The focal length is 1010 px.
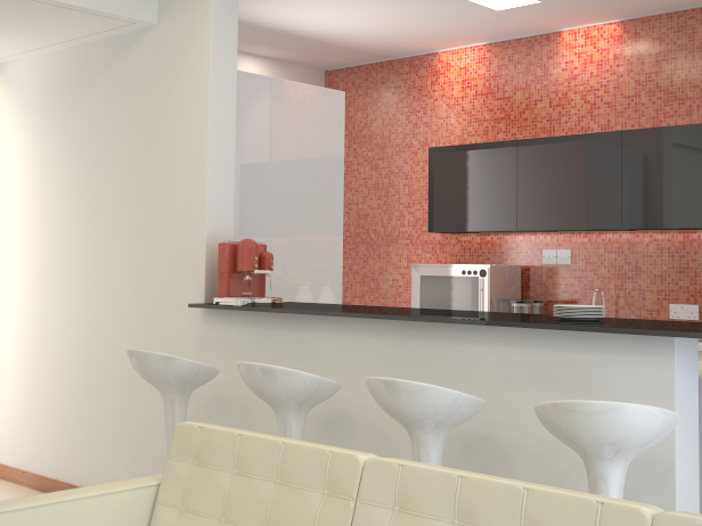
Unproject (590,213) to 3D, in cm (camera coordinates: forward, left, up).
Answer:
(684, -162, 34)

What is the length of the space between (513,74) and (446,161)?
33.3 inches

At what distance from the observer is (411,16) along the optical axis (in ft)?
23.2

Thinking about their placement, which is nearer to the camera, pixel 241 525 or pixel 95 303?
pixel 241 525

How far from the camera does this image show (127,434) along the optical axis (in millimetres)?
5703

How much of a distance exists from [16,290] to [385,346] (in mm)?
3162

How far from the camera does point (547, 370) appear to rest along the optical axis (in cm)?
389

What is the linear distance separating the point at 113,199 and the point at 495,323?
2796 mm

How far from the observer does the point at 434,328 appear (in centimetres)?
425

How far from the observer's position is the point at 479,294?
731cm

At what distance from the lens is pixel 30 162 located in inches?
255

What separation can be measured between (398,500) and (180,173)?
325 centimetres

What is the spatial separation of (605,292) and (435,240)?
154cm

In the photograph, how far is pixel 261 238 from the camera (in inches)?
228

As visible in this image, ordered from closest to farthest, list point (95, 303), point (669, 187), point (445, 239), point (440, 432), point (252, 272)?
point (440, 432), point (252, 272), point (95, 303), point (669, 187), point (445, 239)

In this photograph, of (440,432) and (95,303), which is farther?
(95,303)

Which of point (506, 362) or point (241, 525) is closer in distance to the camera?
point (241, 525)

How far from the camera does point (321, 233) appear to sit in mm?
6163

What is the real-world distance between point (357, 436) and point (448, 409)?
0.98 meters

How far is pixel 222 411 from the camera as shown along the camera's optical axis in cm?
515

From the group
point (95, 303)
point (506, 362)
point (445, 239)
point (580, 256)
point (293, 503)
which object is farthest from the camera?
point (445, 239)

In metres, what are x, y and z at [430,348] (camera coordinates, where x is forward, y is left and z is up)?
(4.27, -0.33, -0.36)

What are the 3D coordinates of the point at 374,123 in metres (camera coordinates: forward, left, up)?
(8.63, -0.20, 1.20)
